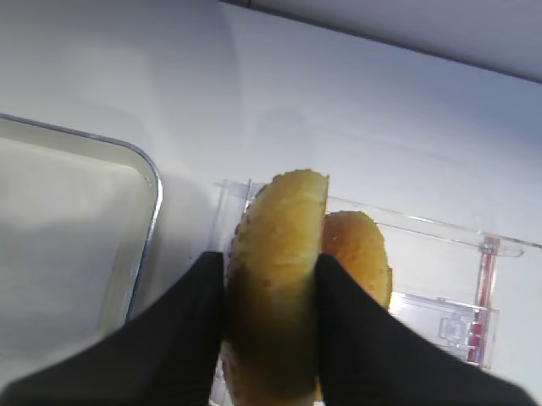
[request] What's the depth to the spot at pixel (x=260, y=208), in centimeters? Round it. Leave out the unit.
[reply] 12
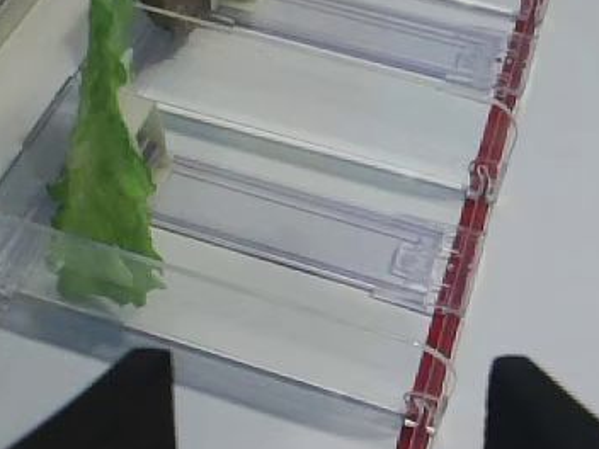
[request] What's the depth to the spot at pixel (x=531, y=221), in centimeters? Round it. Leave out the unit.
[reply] 34
